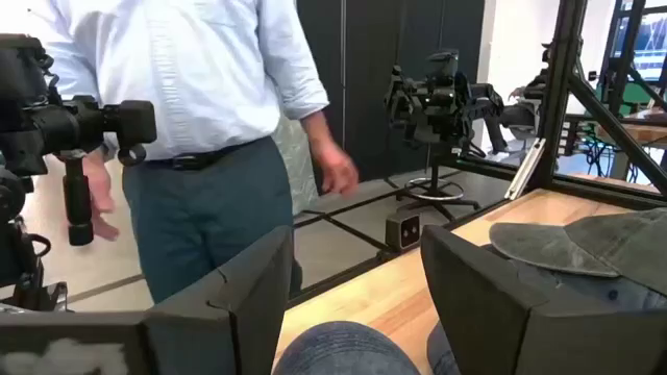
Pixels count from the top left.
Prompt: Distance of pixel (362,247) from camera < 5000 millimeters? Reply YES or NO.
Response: YES

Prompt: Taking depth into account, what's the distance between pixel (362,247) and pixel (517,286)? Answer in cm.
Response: 233.1 centimeters

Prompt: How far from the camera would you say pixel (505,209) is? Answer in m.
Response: 0.630 meters

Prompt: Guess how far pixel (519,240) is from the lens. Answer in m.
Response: 0.360 meters

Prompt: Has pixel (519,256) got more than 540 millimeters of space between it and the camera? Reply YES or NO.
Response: NO

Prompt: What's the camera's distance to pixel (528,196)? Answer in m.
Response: 0.689 meters

